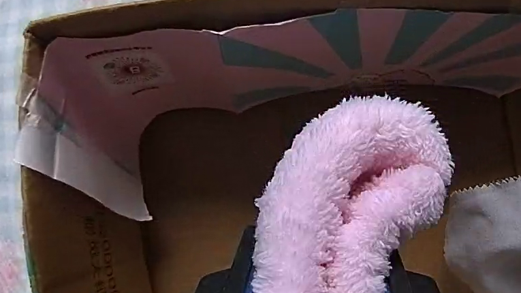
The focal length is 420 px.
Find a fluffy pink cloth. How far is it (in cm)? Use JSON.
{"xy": [366, 176], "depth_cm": 10.0}
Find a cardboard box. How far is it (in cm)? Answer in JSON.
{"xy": [105, 272], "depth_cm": 14.2}
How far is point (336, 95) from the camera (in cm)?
21.8
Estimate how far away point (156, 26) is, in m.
0.13
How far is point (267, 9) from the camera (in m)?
0.13
